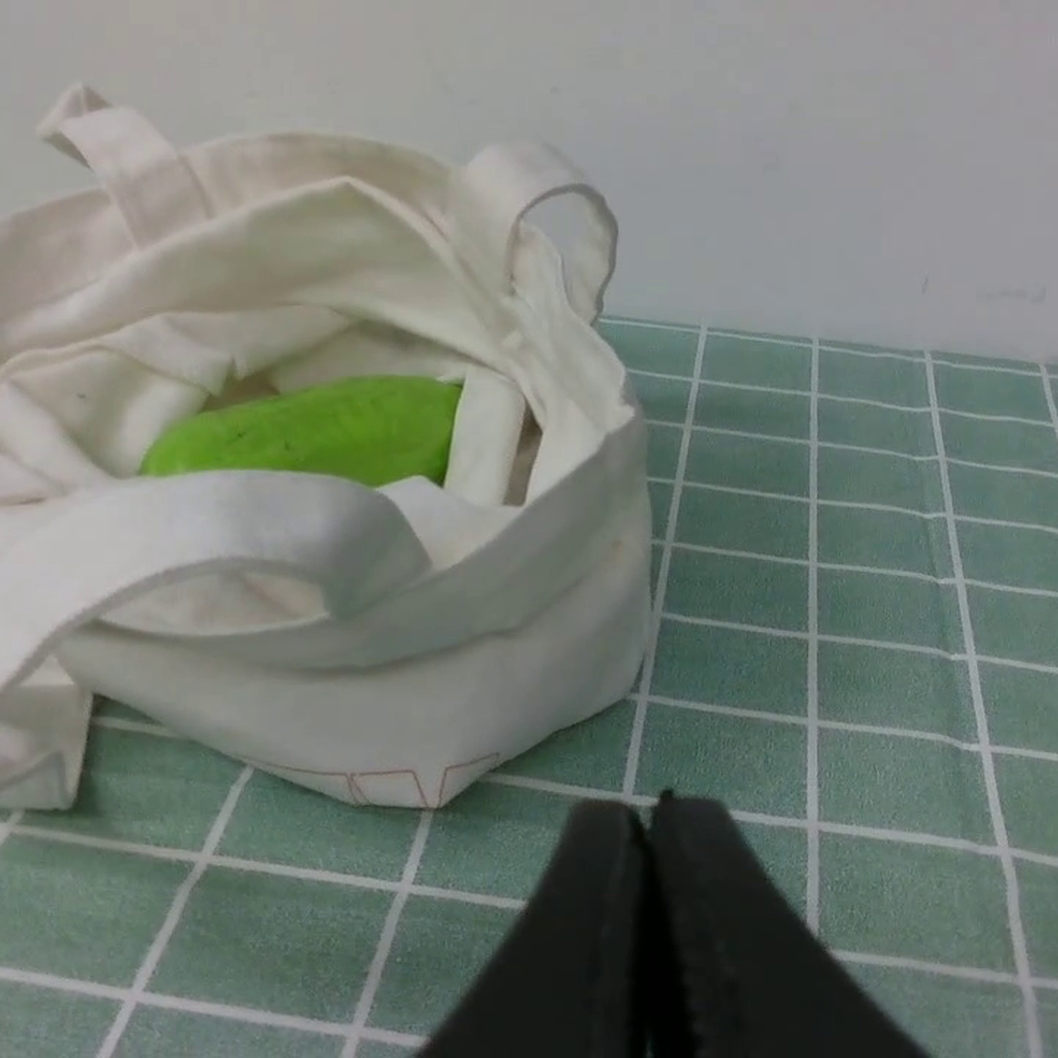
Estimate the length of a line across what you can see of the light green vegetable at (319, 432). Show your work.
Real span ~ 9.0 cm
Endpoints: (163, 432), (451, 432)
Apparent span = 451 - 163 = 288 px
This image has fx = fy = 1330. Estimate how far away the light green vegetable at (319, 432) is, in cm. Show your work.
Distance from the camera = focal length * real span / apparent span = 1330 * 9.0 / 288 = 41.6 cm
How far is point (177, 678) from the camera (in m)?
0.310
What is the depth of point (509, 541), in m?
0.305
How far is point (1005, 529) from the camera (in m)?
0.494
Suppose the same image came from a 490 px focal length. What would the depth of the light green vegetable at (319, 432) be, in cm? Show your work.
Distance from the camera = focal length * real span / apparent span = 490 * 9.0 / 288 = 15.3 cm
